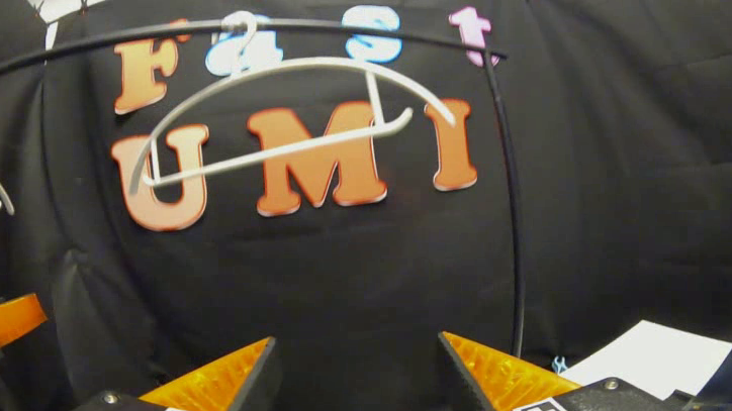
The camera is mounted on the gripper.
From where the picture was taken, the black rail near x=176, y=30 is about 10.1 in away.
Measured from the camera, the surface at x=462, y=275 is 39.1 in away.
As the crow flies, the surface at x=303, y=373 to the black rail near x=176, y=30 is 42.0 in.
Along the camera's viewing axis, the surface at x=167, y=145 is 31.8 in out.
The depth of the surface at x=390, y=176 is 37.3 in.
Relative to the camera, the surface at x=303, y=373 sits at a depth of 36.1 in.
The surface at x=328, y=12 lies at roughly 34.5 in from the camera.
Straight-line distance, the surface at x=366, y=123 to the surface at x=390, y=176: 7.6 in.
